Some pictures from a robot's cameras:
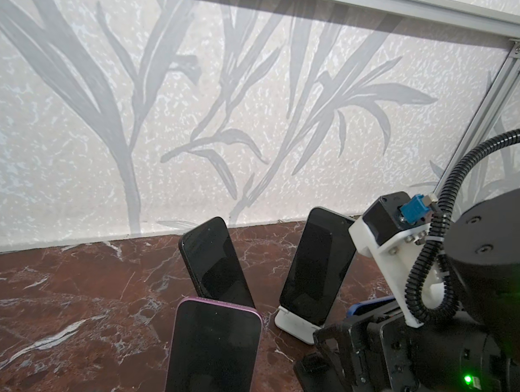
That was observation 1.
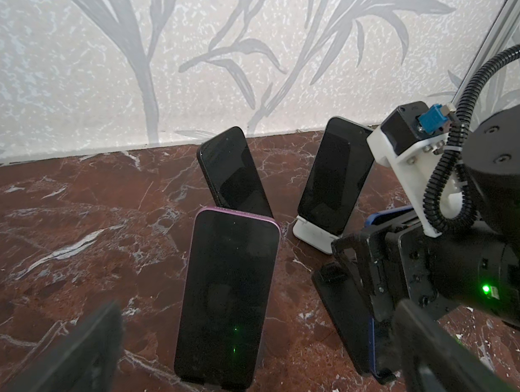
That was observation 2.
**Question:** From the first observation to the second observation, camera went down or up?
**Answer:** down

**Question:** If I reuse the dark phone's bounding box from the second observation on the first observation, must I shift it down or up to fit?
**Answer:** down

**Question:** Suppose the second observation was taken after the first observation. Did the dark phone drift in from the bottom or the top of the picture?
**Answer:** the bottom

